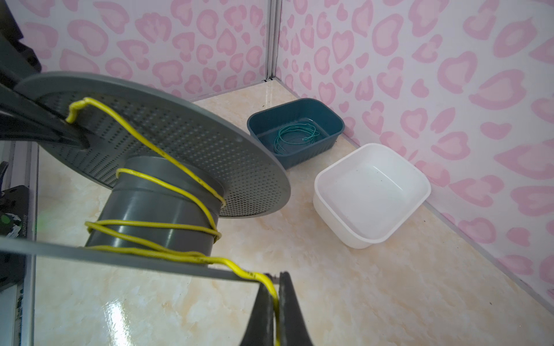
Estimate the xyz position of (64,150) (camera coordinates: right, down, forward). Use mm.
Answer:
(-144, -16, 133)

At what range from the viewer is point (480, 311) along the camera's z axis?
337mm

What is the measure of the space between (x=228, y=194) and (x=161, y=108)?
0.215ft

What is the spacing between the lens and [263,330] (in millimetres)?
62

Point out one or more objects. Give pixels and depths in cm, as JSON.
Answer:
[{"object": "counter", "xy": [118, 314], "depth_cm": 29.3}]

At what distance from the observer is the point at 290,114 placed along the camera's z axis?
577 mm

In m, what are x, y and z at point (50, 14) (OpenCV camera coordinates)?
(-0.489, -0.325, 0.421)

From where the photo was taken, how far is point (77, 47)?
0.47 m

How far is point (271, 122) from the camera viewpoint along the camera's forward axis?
21.78 inches

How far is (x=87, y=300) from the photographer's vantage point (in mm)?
299

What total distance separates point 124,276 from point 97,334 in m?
0.07

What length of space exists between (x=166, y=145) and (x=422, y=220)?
52.2cm

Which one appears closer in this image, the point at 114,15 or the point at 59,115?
the point at 59,115

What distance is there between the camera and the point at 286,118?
1.897 feet

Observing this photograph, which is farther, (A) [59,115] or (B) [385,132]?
(B) [385,132]

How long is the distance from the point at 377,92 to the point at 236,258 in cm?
49.5

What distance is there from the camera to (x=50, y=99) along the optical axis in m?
0.10

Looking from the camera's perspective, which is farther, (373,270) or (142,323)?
(373,270)
